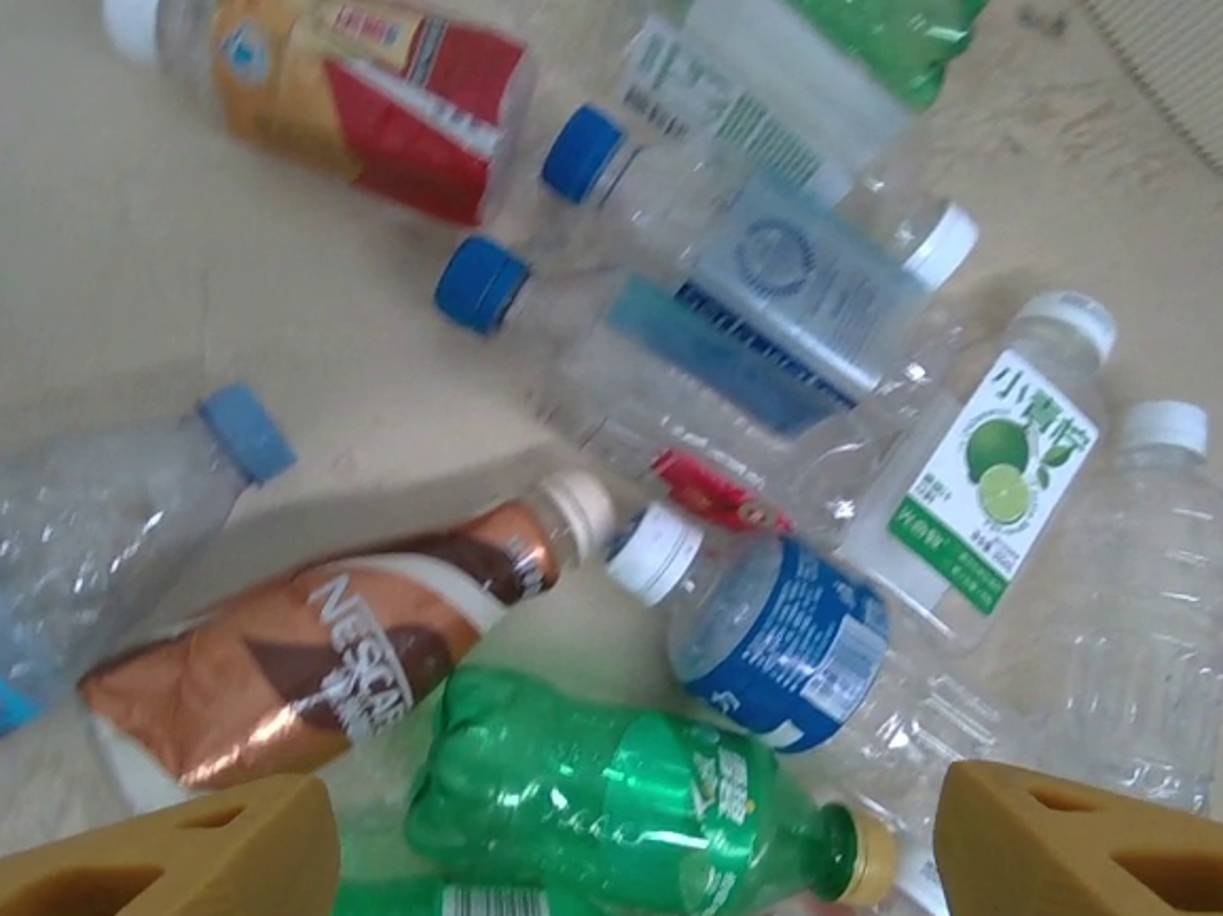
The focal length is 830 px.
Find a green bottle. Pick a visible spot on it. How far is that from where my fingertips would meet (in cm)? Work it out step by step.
Where the fingertips would meet: pixel (629, 803), depth ≈ 9.4 cm
Green bottle: pixel (656, 813), depth ≈ 24.5 cm
Forward = object depth - fingertip depth = 24.5 - 9.4 = 15.1 cm
Right of the fingertips ≈ 1.0 cm
Down from the fingertips ≈ 5.8 cm
Total distance = √(forward² + right² + down²) = √(15.1² + 1.0² + 5.8²) = 16.2 cm
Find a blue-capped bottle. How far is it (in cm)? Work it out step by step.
Pixel: (77, 529)
Edge pixels: (3, 461), (141, 619)
Apparent size = √((141 - 3)² + (619 - 461)²) = 210 px
Physical size ≈ 5.9 cm
Depth = focal length × physical size / apparent size = 830 × 5.9 / 210 = 23.3 cm
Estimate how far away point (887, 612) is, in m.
0.283
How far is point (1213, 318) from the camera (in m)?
0.403
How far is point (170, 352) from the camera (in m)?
0.283
